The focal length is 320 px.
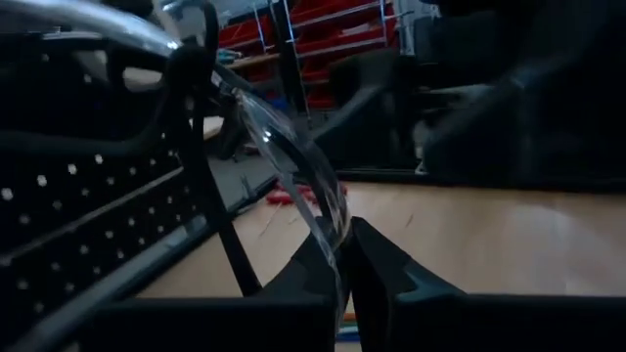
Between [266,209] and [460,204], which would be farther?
[266,209]

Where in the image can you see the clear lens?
[333,230]

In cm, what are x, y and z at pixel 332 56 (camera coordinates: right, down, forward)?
(18.1, -131.3, 337.7)

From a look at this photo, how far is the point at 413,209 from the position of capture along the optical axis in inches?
19.06

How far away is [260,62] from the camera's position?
150.77 inches

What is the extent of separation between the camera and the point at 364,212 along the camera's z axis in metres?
0.508

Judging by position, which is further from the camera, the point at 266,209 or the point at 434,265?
the point at 266,209

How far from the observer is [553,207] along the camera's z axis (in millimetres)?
418

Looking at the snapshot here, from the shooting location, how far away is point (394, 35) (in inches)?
122.82

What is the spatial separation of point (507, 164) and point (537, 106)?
21 mm

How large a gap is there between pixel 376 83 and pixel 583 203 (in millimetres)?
418

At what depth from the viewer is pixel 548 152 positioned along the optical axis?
0.102 m

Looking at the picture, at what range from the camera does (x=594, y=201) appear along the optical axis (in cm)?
41.0

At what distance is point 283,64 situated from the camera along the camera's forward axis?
3715mm

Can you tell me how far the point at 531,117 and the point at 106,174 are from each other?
461 mm

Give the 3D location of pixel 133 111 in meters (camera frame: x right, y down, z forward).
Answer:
(-0.251, -0.092, 0.433)

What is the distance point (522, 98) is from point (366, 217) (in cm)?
40.4

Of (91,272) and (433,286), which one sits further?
(91,272)
